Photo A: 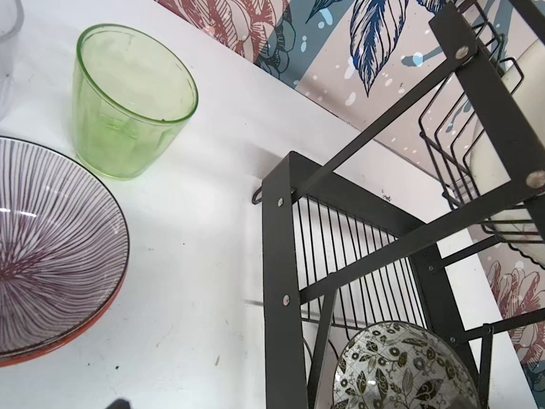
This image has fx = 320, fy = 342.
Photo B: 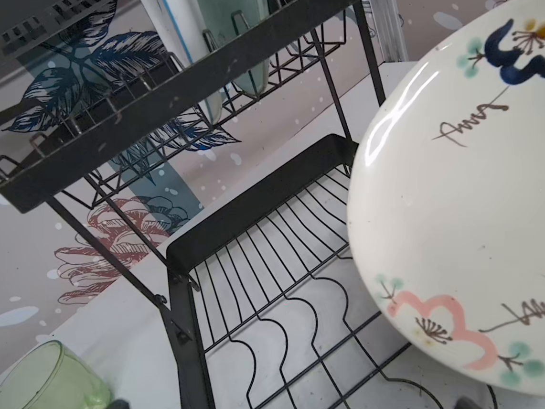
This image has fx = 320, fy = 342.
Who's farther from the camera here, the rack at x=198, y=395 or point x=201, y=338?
Point x=201, y=338.
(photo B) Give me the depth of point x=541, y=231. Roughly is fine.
150 mm.
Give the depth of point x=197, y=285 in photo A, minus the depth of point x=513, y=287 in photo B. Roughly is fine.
144 mm.
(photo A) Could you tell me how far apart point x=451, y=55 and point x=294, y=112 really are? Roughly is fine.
342 mm.
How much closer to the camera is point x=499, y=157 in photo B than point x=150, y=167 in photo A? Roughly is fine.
146 mm.
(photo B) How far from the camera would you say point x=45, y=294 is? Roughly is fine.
593 mm.
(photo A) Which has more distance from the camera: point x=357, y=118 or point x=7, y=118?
Point x=357, y=118.
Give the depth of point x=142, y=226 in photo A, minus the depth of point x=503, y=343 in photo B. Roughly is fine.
149 mm.
